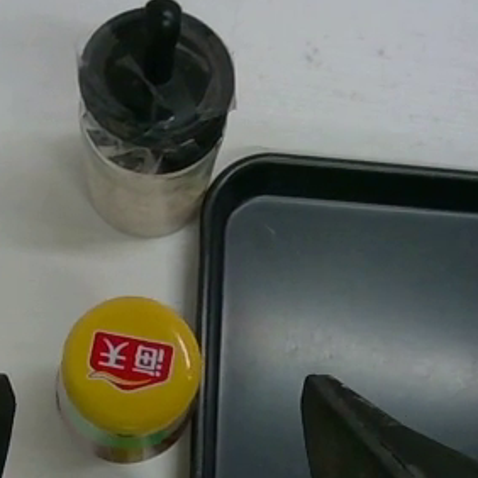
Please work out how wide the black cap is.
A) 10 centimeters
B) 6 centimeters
B) 6 centimeters
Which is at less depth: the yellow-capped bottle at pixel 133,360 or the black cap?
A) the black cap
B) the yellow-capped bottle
B) the yellow-capped bottle
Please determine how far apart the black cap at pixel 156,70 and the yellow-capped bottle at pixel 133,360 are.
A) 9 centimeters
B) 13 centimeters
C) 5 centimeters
B) 13 centimeters
